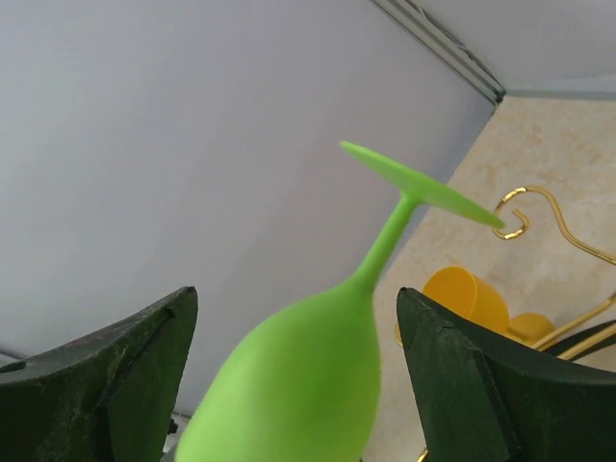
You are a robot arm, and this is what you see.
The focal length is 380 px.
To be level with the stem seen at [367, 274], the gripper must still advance 1.5 cm.
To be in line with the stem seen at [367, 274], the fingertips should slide 3.0 cm to the right.
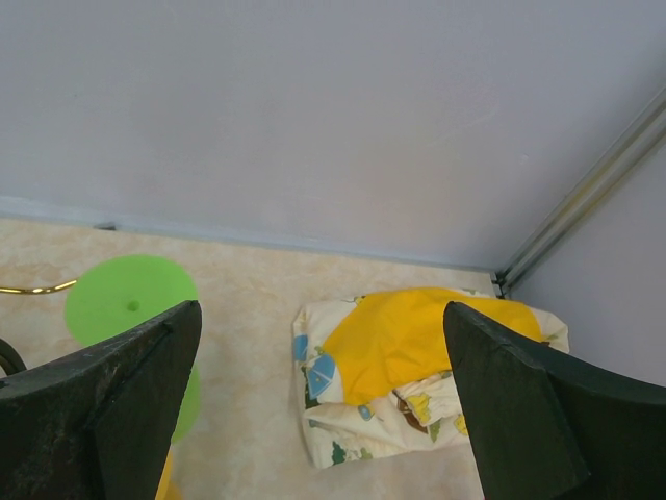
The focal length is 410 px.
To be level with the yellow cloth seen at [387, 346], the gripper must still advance 14.7 cm.
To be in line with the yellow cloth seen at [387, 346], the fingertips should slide 6.9 cm to the right.
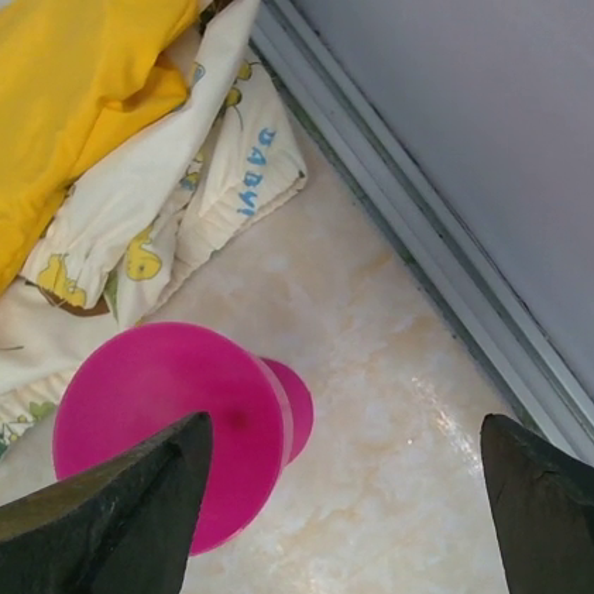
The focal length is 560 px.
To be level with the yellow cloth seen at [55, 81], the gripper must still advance 23.2 cm.
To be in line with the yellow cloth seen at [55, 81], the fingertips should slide 16.8 cm to the left.
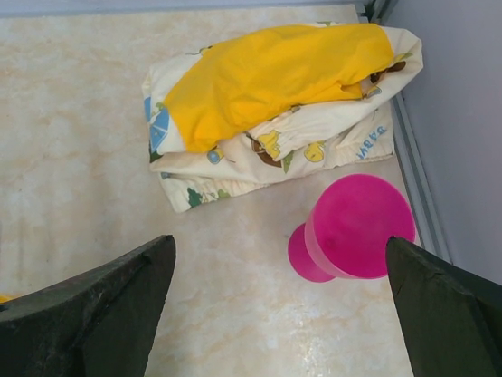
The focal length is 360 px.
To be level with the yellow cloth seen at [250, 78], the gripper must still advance 30.2 cm.
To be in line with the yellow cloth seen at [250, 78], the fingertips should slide 4.3 cm to the left.
